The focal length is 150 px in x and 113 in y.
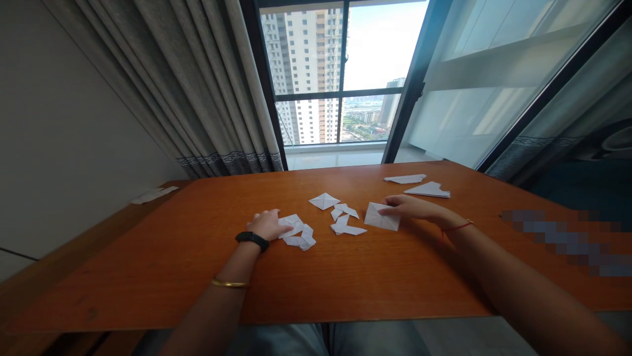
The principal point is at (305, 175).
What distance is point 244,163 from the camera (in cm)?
118.6

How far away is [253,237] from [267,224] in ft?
0.156

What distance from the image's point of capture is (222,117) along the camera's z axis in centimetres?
90.2

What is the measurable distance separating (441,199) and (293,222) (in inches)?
16.91

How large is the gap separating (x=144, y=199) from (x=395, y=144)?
186.6 centimetres

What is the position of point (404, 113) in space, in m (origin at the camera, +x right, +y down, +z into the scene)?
(0.701, -0.580, 1.080)

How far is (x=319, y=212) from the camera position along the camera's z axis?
43.7cm

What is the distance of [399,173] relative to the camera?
58.9 centimetres

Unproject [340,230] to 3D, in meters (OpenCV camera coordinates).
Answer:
(0.084, 0.174, 0.371)

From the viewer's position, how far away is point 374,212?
0.383m

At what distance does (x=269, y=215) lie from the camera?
35.1 centimetres

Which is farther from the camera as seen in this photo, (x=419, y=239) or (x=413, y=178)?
(x=413, y=178)

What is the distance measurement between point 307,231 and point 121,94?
4.373ft

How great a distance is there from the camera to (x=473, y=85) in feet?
6.351

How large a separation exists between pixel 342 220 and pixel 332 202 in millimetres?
80

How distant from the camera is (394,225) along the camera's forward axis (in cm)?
36.0

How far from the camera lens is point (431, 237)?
0.336 meters

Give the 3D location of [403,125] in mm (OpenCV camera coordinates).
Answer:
(732, -505, 1149)

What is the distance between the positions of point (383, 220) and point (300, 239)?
20.8 centimetres
